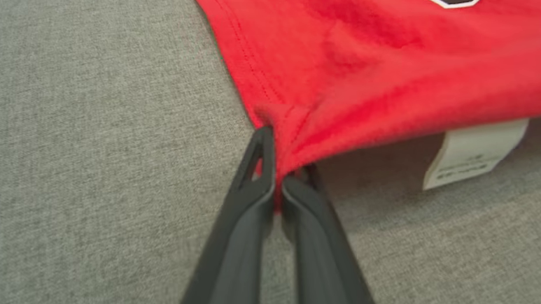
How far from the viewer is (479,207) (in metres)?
0.15

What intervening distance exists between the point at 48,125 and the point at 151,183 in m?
0.06

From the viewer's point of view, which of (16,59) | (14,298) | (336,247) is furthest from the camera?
(16,59)

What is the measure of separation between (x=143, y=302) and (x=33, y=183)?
0.213 ft

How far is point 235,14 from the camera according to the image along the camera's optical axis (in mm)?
195

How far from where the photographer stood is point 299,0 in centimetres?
20.4

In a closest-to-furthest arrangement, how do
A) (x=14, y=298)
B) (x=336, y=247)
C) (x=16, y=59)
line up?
(x=336, y=247) → (x=14, y=298) → (x=16, y=59)

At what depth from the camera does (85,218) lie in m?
0.13

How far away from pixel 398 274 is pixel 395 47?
11.0 cm

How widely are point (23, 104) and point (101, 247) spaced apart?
3.23 inches

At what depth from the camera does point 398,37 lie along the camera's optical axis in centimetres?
17.7

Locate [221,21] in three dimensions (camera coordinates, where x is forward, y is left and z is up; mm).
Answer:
(191, 27, 73)

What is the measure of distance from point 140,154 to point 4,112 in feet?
0.22

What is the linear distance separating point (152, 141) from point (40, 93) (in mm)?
63

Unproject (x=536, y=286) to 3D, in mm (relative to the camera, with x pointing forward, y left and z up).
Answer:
(132, -99, -50)

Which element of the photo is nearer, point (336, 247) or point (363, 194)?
point (336, 247)

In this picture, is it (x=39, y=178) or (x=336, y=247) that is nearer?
(x=336, y=247)

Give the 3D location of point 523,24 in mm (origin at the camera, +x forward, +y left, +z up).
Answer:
(179, -136, 68)

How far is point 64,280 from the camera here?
0.12 meters

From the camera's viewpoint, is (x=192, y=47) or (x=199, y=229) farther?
(x=192, y=47)

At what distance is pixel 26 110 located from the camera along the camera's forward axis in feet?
0.50

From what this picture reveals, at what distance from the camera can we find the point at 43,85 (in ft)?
0.53

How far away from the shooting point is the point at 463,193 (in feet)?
0.48
